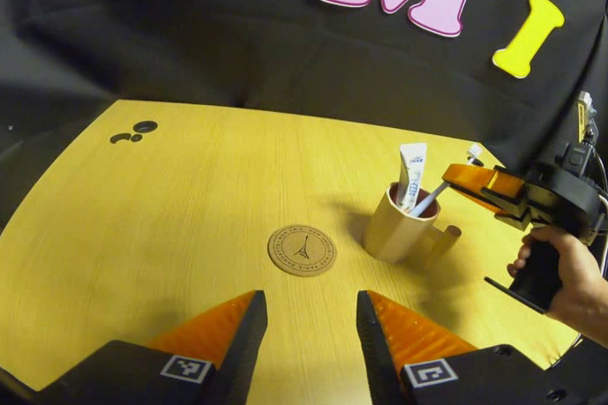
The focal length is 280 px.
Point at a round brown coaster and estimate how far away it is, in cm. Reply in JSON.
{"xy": [302, 250], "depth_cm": 36.5}
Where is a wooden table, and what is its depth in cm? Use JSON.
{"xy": [151, 226], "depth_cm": 33.5}
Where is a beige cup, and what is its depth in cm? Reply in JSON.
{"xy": [401, 224], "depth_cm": 33.6}
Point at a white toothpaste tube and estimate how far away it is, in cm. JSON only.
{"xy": [411, 173], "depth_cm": 32.8}
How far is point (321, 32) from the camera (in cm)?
52.4
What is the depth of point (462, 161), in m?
0.686
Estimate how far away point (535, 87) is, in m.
0.614
